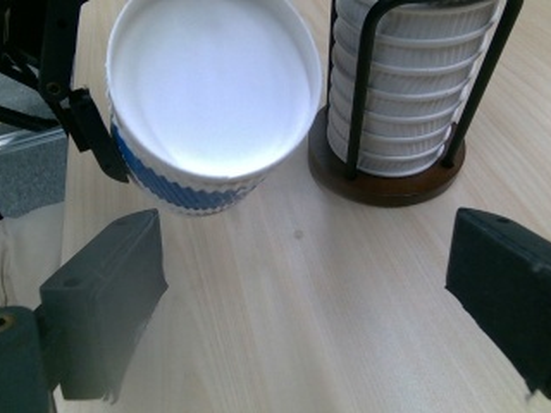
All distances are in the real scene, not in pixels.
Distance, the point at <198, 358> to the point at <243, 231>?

roughly 8 centimetres

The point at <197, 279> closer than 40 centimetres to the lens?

Yes.

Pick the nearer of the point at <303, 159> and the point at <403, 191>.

The point at <403, 191>, it seems.

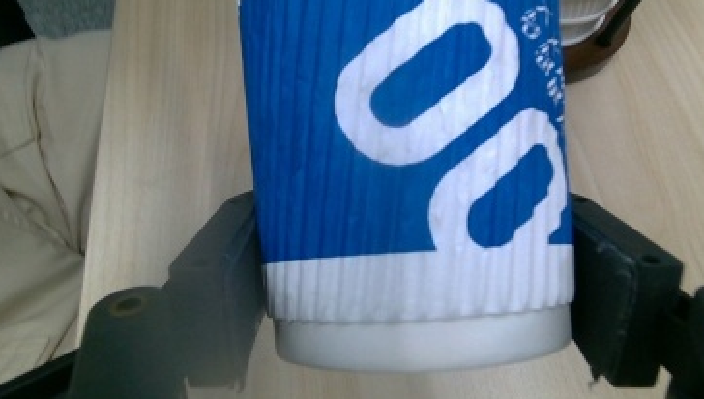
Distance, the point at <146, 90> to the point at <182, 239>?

roughly 9 centimetres

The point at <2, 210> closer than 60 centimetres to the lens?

Yes.

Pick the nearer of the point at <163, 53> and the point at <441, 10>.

The point at <441, 10>, it seems.

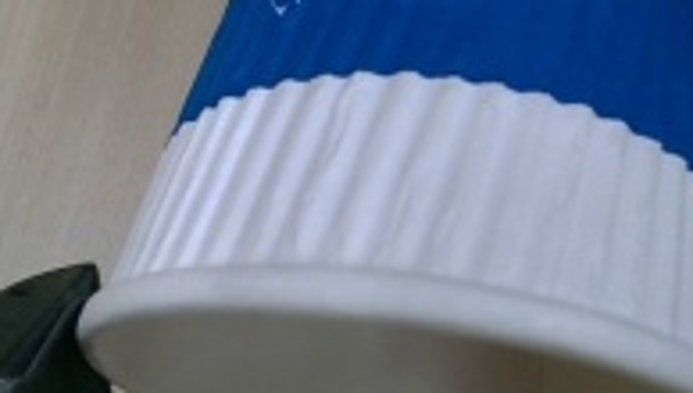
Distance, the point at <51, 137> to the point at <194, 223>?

roughly 15 centimetres

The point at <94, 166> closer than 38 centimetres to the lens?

Yes.

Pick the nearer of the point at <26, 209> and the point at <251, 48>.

The point at <251, 48>, it seems.

